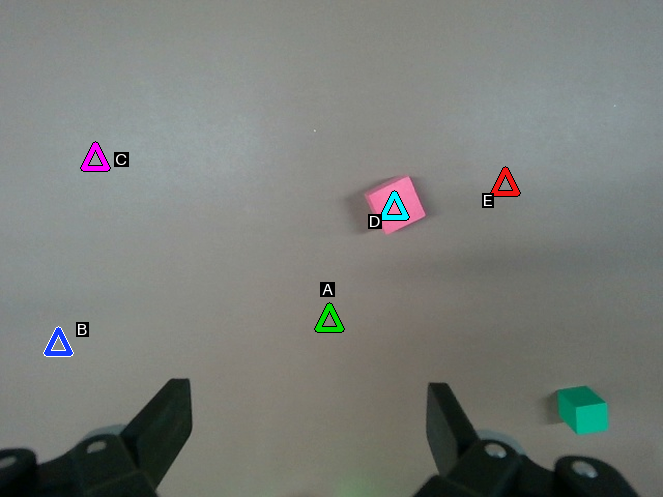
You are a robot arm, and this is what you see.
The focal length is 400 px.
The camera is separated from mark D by 53.5 centimetres.
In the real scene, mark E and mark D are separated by 18.5 centimetres, point to point.
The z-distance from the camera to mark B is 62.4 centimetres.
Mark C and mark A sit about 41.4 centimetres from each other.
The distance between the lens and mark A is 62.6 centimetres.
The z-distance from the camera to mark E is 59.0 centimetres.
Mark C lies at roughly 56.9 centimetres from the camera.
